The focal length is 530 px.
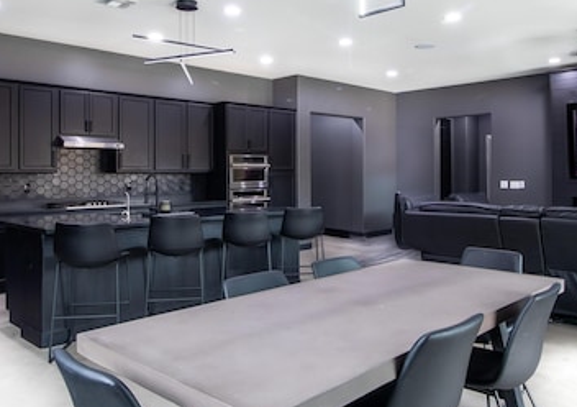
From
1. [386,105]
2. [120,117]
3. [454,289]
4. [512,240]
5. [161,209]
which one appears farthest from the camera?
[386,105]

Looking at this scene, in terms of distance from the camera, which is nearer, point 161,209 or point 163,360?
point 163,360

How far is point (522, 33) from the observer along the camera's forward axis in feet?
19.0

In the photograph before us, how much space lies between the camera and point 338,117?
9.63 metres

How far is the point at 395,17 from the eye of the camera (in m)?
5.28

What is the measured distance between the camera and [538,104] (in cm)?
817

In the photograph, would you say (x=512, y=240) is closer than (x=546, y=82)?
Yes

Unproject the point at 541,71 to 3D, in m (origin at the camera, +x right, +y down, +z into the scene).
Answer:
(4.08, -2.12, 8.03)

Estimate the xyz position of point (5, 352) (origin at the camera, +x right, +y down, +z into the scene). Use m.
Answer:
(-2.05, 1.08, 4.27)

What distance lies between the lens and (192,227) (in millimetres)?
4410

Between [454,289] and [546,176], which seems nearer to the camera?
[454,289]

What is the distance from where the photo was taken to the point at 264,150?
819cm

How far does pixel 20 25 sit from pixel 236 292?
4.90m

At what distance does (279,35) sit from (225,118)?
1957 mm

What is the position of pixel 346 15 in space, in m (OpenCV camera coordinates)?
(0.60, -1.92, 5.28)

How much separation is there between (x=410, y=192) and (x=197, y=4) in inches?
241

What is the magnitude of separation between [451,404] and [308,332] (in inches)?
21.6

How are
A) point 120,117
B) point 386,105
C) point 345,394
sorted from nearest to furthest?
point 345,394 < point 120,117 < point 386,105

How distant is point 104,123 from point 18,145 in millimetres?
993

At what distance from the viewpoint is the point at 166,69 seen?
7703 millimetres

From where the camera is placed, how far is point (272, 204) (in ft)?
27.4

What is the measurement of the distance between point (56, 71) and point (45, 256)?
11.2ft

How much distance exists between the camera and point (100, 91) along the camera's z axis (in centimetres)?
692
